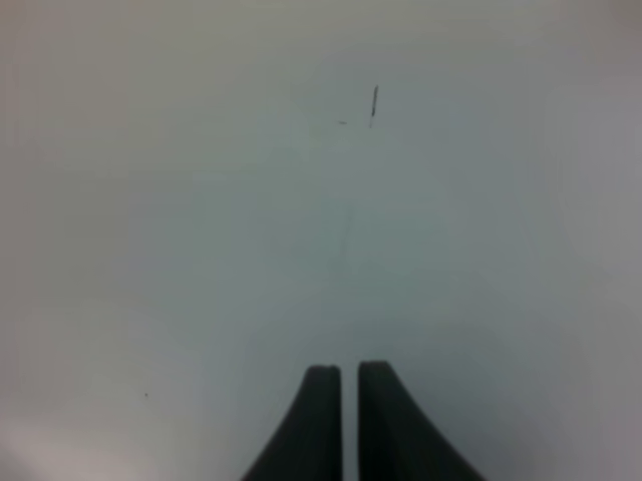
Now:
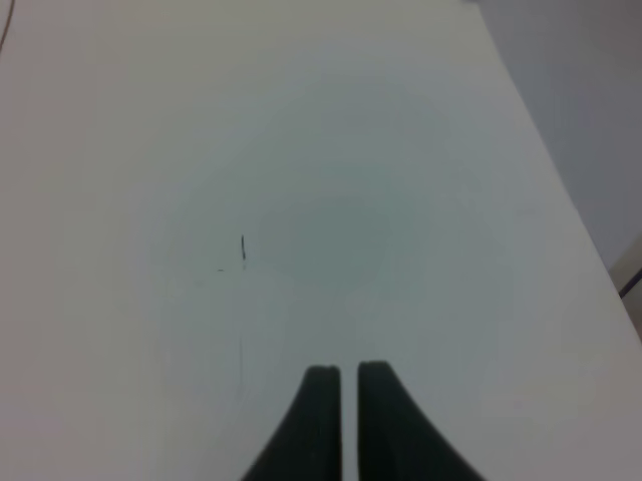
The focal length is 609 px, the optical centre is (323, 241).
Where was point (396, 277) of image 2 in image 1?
[549, 188]
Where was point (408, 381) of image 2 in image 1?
[526, 313]
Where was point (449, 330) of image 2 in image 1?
[590, 268]
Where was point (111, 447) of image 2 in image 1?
[200, 291]
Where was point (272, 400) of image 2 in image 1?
[373, 290]
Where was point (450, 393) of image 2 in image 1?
[568, 339]
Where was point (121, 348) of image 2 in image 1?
[229, 186]
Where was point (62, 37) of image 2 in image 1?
out of view
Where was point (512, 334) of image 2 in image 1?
out of view
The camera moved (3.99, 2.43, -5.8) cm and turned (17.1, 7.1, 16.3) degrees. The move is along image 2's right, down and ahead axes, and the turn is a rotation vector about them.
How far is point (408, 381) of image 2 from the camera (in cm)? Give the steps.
Match in image 1: (526, 313)
Lens distortion: small
Corrected for the turn = (526, 313) rotated by (-17.1, -7.1, -16.3) degrees = (495, 448)
Shift in x = 495 - 408 = 87 px
Pixels from centre = 495 - 323 = 172 px
Depth = (focal length * move right - pixels from centre * move ahead) / shift = (609 * 3.99 - 172 * (-5.8)) / 87 = (2429.91 - (-997.6)) / 87 = 3427.51 / 87 = 39.4 cm
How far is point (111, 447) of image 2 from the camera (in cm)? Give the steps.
Match in image 1: (200, 291)
Lens distortion: small
Corrected for the turn = (200, 291) rotated by (-17.1, -7.1, -16.3) degrees = (155, 537)
Shift in y = 537 - 447 = 90 px
Pixels from centre = 537 - 241 = 296 px
Depth = (focal length * move down - pixels from centre * move ahead) / shift = (609 * 2.43 - 296 * (-5.8)) / 90 = (1479.87 - (-1716.8)) / 90 = 3196.67 / 90 = 35.5 cm
